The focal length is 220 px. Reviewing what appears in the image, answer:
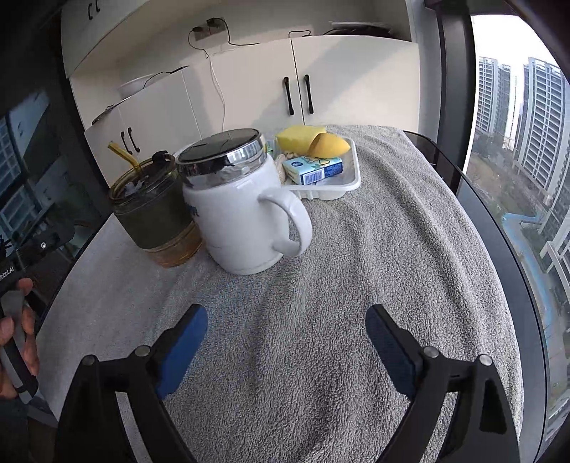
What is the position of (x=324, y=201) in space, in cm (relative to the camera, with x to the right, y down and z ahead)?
(5.0, -6.0, 27.7)

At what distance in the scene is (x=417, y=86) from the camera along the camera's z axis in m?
0.434

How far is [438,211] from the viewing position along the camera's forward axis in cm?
23.3

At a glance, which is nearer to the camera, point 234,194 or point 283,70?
point 234,194

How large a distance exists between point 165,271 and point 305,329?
176 mm

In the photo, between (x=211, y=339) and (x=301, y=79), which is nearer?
(x=211, y=339)

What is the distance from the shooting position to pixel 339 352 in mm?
145

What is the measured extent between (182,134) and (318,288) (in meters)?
0.807

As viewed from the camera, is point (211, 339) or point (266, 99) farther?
point (266, 99)

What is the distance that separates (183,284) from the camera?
0.698 ft

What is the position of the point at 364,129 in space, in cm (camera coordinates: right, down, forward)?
(20.4, -30.4, 47.7)

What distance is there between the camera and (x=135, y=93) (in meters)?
0.551

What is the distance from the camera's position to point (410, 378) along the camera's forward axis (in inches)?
2.36

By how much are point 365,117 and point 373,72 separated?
0.156 m

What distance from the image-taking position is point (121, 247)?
285 mm

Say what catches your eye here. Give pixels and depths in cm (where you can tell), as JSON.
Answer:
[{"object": "chrome lid", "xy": [223, 151], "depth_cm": 13.6}, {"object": "shallow white tray", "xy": [350, 174]}, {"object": "yellow sponge block", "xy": [296, 137], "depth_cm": 31.7}, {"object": "small blue-and-white tissue pack", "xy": [313, 170], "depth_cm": 28.8}, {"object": "rounded yellow-orange sponge", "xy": [329, 145], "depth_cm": 28.1}]

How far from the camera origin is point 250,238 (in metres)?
0.178

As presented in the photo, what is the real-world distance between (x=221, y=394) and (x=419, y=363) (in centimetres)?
13.9
